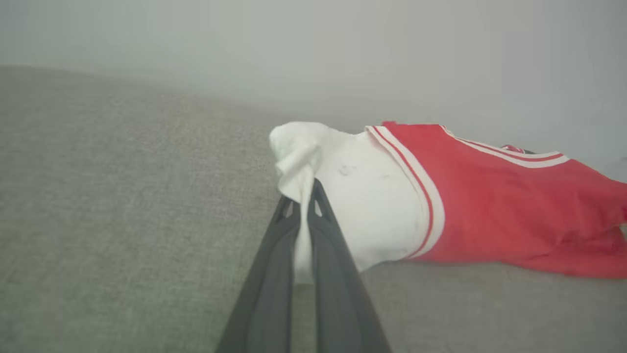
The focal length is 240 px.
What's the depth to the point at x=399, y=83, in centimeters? approximately 38.3 cm
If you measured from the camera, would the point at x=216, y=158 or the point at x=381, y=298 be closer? the point at x=381, y=298
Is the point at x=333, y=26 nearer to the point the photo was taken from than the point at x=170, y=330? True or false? false
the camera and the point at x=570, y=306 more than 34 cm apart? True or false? false
